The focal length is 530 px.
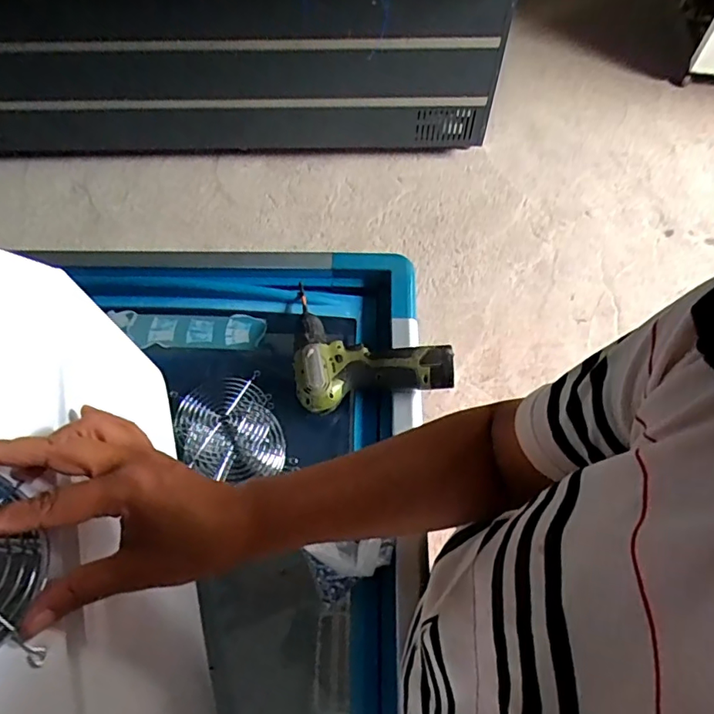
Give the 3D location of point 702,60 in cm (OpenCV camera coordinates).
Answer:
(139.8, -119.8, 212.3)

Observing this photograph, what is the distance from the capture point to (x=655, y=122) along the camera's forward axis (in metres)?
2.08

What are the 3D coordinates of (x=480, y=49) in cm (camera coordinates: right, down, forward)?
(38.3, -95.0, 162.4)

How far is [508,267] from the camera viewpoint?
1.82 metres

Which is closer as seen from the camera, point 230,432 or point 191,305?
point 230,432

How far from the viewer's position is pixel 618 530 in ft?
0.76

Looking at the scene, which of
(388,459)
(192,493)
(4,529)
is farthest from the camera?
(388,459)

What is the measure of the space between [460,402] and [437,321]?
11.96 inches

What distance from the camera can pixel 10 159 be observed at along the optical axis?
1927 mm

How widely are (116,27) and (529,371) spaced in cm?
162.3

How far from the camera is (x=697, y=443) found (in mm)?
215

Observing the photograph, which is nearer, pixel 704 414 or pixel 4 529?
pixel 704 414

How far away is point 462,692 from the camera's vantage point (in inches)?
12.81

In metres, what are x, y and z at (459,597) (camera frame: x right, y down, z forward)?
(0.069, 0.161, 0.351)

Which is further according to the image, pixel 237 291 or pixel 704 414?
pixel 237 291

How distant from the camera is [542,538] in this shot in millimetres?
268

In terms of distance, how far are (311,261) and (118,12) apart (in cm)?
129.9

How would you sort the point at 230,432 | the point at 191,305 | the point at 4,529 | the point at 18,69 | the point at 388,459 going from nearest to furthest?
the point at 4,529 < the point at 388,459 < the point at 230,432 < the point at 191,305 < the point at 18,69

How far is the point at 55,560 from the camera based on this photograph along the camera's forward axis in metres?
0.30

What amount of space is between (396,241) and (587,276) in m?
0.67

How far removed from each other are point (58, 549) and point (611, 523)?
303mm

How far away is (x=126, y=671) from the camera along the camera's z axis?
0.33 meters

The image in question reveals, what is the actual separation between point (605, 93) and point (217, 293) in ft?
7.29
